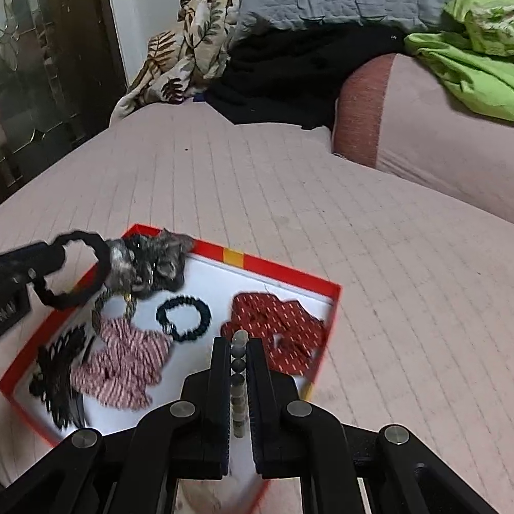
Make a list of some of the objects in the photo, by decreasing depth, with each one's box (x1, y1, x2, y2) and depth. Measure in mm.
- black cloth: [205, 23, 405, 129]; 561 mm
- beaded bracelet: [91, 286, 137, 334]; 337 mm
- gray satin scrunchie: [105, 229, 195, 299]; 318 mm
- pink striped scrunchie: [70, 316, 172, 410]; 251 mm

